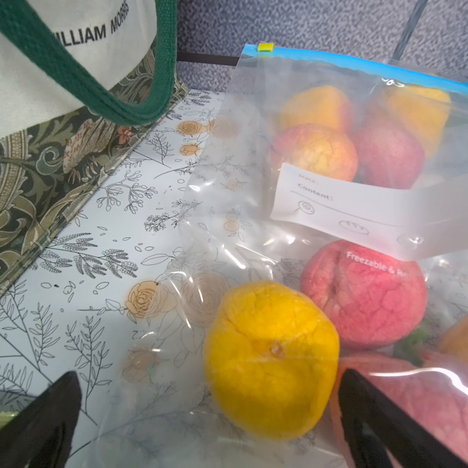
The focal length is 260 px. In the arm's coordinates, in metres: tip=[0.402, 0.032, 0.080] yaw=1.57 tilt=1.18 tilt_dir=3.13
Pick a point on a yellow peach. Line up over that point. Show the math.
Yellow peach: at (270, 360)
Going straight down, the gripper lands at: (206, 393)
Gap right in the image ≈ 0.026 m
Gap up in the image ≈ 0.008 m
Image right, in the arm's axes = (cos(yaw), sin(yaw)) = (cos(1.57), sin(1.57)) = (0.001, 1.000)
Image up, in the arm's axes = (-sin(yaw), cos(yaw)) = (-1.000, 0.001)
Move = gap right × image right + gap up × image up = 0.026 × (0.001, 1.000) + 0.008 × (-1.000, 0.001) = (-0.008, 0.026) m
New position = tip + move = (0.402, 0.032) + (-0.008, 0.026) = (0.394, 0.058) m
Length of the move = √((-0.008)² + 0.026²) = 0.027 m
Already lined up (within 0.02 m)? 0.027 ≥ 0.02, so no
